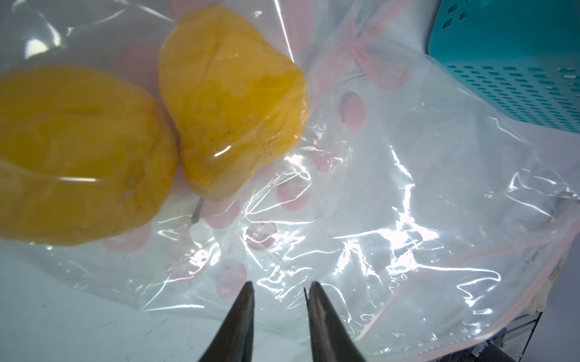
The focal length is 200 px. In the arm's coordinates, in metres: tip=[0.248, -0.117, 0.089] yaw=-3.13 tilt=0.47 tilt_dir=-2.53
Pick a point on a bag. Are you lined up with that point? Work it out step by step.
Bag: pixel (411, 207)
Going straight down, the gripper lands at: (250, 226)
Error right in the image ≈ 0.184 m
Error up in the image ≈ -0.011 m (measured in the arm's xy plane; from this camera angle, the point appears above the landing spot)
Image right, in the arm's axes = (cos(yaw), sin(yaw)) = (cos(-3.13), sin(-3.13)) = (-1.000, -0.012)
Image up, in the arm's axes = (-sin(yaw), cos(yaw)) = (0.012, -1.000)
Move = error right * image right + error up * image up = 0.184 * (-1.000, -0.012) + (-0.011) * (0.012, -1.000) = (-0.184, 0.009) m
Target = tip + move = (0.248, -0.117) + (-0.184, 0.009) = (0.064, -0.108) m
Distance to move = sqrt((-0.184)^2 + 0.009^2) = 0.184 m
Lined up (within 0.02 m)? 0.184 >= 0.02, so no
